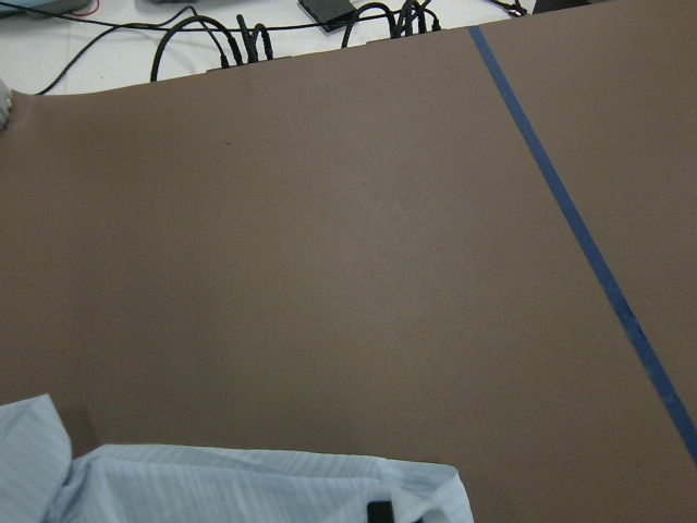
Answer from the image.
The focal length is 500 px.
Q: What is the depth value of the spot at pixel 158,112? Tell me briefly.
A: Maybe 38.5 centimetres.
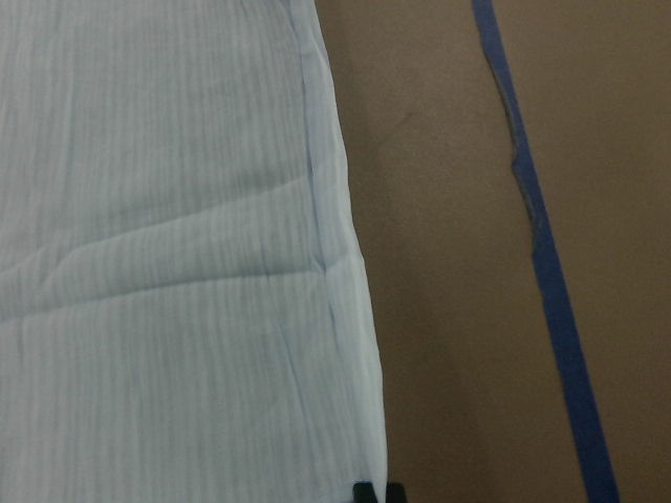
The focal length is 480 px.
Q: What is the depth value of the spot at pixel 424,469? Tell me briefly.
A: Maybe 16.5 centimetres.
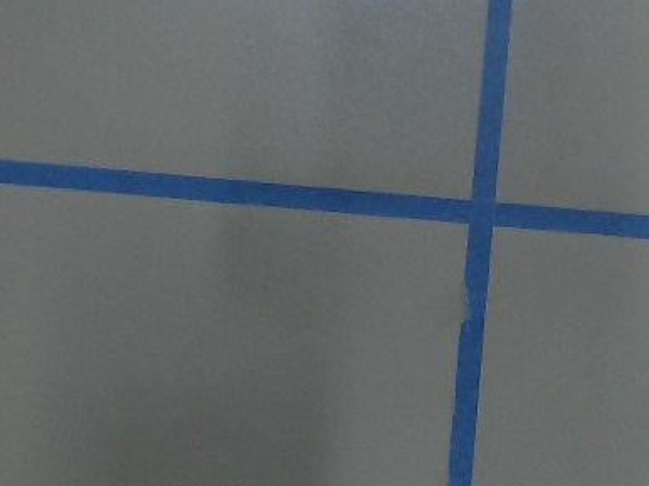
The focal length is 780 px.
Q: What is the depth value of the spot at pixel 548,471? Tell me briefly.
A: Maybe 30.8 centimetres.
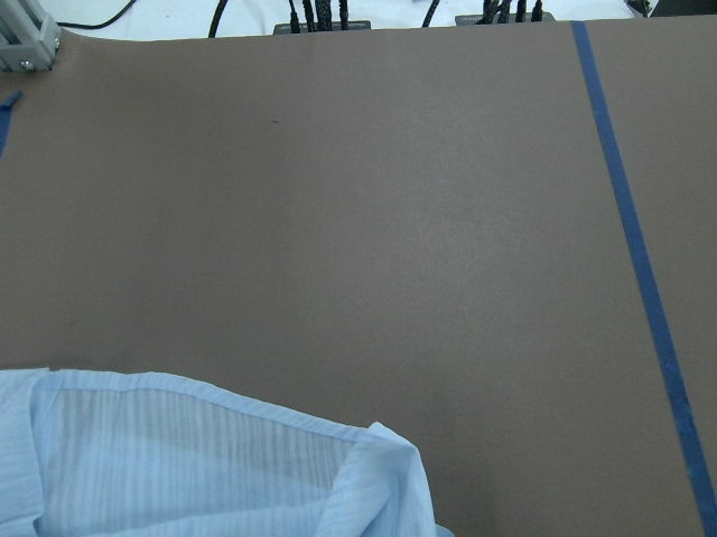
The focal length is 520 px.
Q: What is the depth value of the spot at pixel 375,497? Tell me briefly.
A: Maybe 23.7 centimetres.
